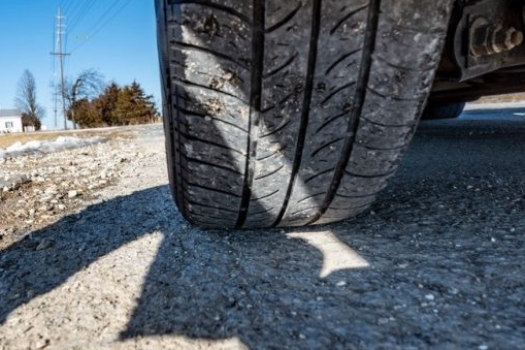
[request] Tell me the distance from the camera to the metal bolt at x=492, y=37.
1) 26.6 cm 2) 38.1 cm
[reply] 2) 38.1 cm
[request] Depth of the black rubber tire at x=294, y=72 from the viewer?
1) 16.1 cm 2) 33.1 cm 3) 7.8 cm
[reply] 2) 33.1 cm
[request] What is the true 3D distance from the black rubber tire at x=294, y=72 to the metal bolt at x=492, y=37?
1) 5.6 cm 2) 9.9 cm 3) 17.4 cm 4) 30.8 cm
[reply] 3) 17.4 cm
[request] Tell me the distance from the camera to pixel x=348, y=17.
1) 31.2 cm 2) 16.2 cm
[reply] 1) 31.2 cm
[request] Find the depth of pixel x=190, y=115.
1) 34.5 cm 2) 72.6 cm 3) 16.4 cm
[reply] 1) 34.5 cm
